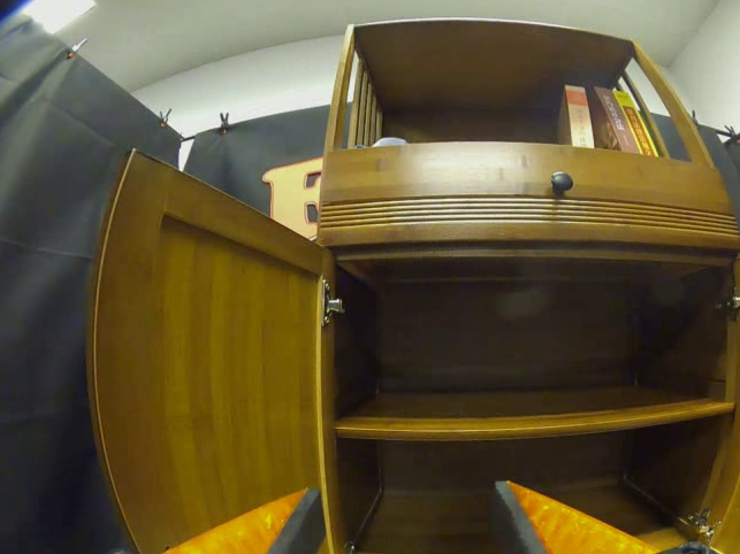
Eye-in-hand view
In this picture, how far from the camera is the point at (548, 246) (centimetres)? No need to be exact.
38
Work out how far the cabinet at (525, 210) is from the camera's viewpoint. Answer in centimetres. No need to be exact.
40
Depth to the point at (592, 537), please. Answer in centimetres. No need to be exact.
7
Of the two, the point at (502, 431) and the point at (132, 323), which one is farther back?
point at (502, 431)
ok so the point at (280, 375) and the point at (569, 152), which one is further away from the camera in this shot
point at (569, 152)
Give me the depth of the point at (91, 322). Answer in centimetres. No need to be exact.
14
